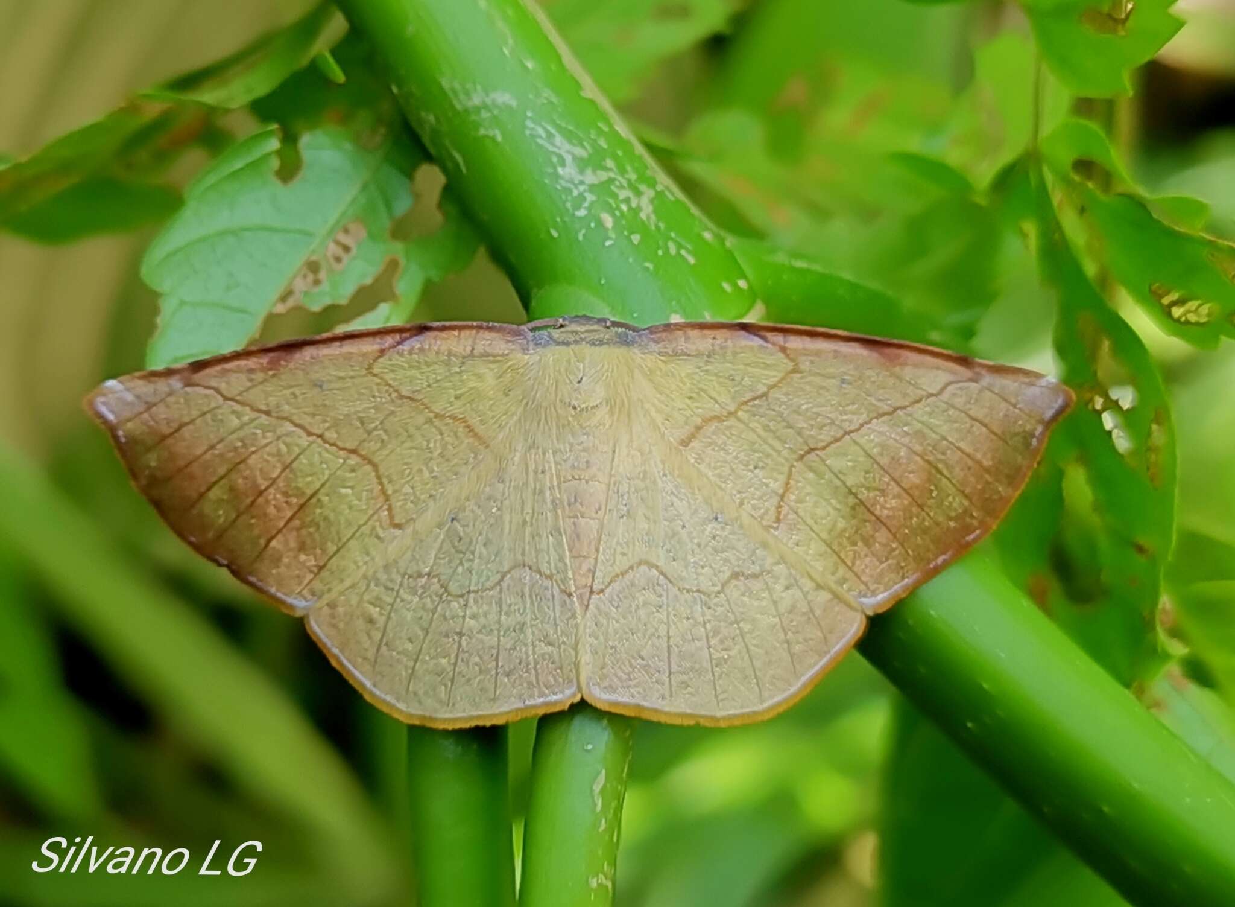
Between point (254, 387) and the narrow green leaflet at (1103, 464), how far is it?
Roughly 3.5 cm.
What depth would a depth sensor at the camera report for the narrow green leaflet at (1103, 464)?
Roughly 6.6 cm.
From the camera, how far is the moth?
Roughly 6.5 cm.
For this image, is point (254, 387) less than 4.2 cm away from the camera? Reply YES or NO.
NO.
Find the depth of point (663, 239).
Roughly 6.4 cm.
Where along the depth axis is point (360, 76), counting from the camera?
Roughly 7.0 cm.
